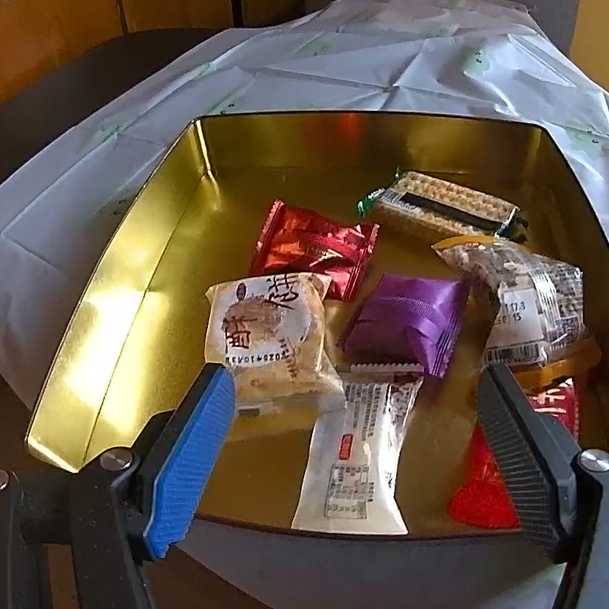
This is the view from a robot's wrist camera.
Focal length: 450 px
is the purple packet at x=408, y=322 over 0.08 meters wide No
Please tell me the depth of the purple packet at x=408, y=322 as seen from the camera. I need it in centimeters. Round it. The camera is 21 centimeters from the purple packet at x=408, y=322.
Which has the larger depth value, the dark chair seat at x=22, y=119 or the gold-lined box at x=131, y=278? My answer is the dark chair seat.
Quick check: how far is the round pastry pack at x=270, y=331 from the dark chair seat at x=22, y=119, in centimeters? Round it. Around 54 centimeters.
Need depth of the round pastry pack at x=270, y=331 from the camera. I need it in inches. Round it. Its depth is about 9 inches.
